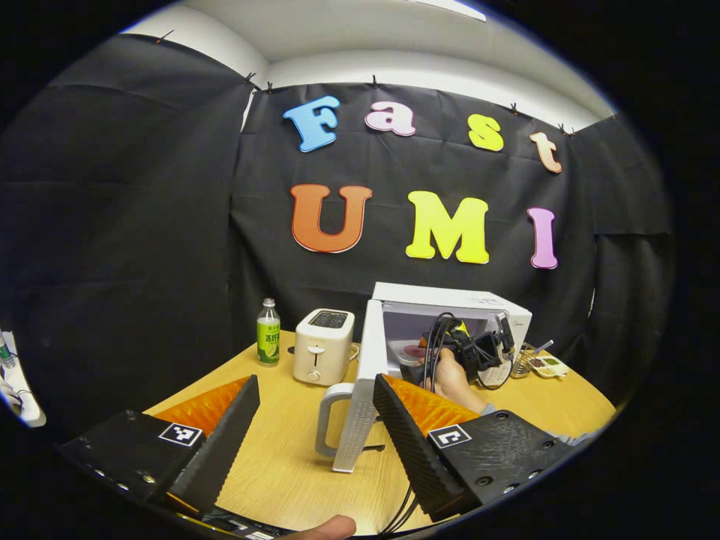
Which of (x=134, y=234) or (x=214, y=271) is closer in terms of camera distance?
(x=134, y=234)

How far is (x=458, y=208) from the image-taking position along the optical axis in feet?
2.750

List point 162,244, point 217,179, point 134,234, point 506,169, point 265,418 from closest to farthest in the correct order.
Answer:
point 265,418
point 134,234
point 162,244
point 217,179
point 506,169

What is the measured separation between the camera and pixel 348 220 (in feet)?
2.783

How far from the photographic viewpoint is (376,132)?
32.94 inches

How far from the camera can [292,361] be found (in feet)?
1.917

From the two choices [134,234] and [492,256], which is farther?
[492,256]

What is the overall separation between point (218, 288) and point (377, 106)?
1.091 m

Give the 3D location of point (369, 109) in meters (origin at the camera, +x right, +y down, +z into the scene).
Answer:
(0.073, -0.788, 0.829)

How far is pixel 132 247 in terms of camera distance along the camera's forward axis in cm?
44.8

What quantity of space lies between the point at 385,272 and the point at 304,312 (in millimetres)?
341

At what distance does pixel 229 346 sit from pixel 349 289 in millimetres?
567

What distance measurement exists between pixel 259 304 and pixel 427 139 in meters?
1.028

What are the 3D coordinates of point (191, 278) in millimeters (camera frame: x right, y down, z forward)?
(-562, 31, 663)

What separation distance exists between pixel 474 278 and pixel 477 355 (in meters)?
0.572

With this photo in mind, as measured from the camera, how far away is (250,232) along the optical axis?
831 mm

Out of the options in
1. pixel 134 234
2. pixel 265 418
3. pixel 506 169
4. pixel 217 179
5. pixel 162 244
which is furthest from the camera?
pixel 506 169

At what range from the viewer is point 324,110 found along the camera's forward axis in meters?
0.826

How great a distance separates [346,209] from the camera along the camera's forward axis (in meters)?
0.847

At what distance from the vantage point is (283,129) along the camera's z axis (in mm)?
822

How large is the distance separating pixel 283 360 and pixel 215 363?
0.434 metres

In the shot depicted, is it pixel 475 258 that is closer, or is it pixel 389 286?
pixel 389 286

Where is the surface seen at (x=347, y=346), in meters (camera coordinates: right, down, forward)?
(-0.024, 0.193, 0.505)
